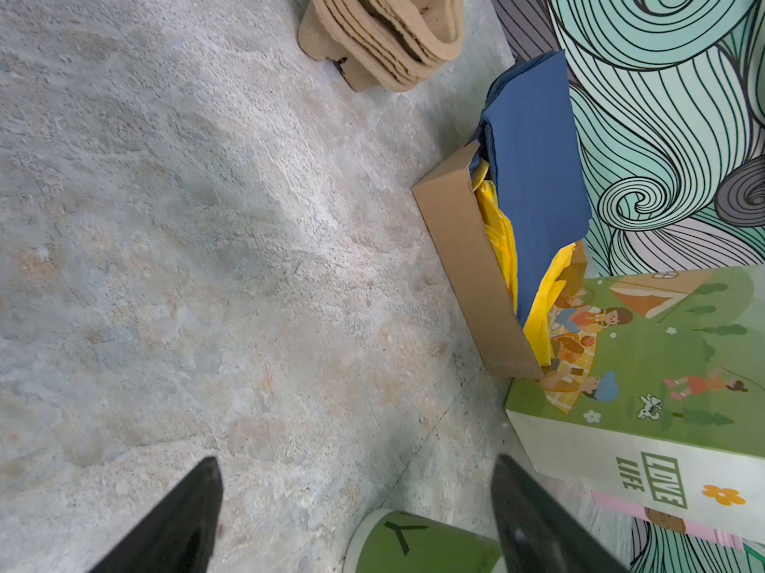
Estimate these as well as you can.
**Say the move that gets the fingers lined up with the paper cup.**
right by 2.6 cm / down by 14.1 cm

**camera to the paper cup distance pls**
around 20.9 cm

